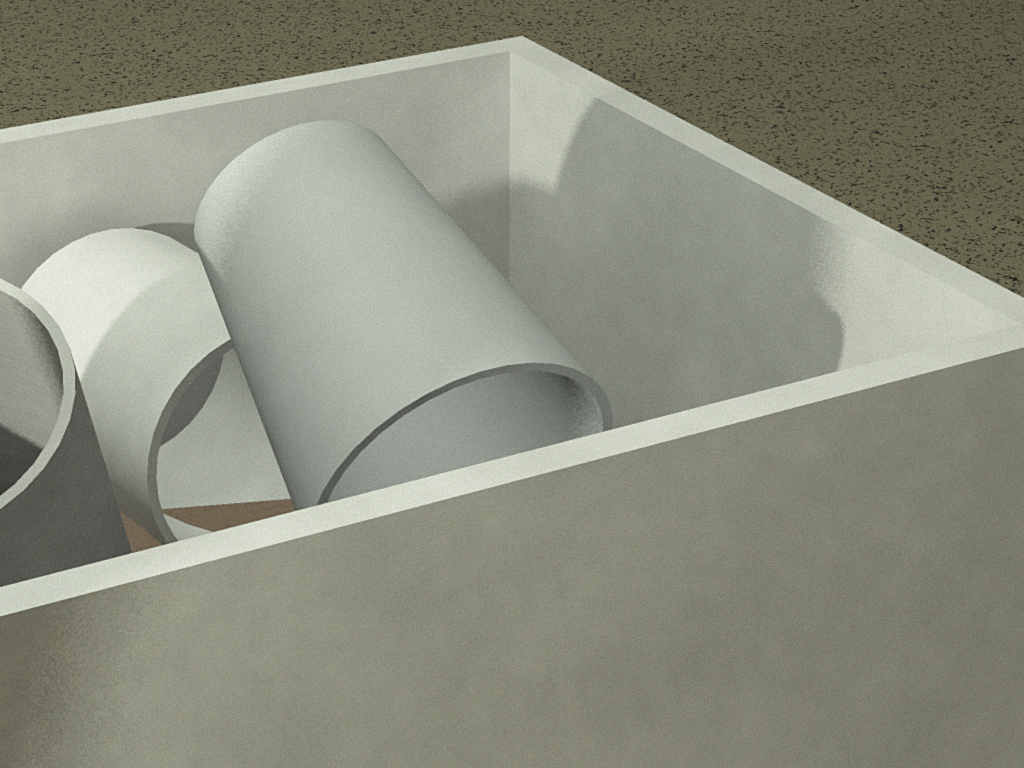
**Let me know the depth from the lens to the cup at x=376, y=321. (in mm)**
734

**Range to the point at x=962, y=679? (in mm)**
791

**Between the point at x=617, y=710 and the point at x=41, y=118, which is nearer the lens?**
point at x=617, y=710

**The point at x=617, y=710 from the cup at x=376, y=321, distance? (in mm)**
118

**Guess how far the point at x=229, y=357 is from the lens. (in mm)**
944

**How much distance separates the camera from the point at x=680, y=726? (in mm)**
741

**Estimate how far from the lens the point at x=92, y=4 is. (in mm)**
1773

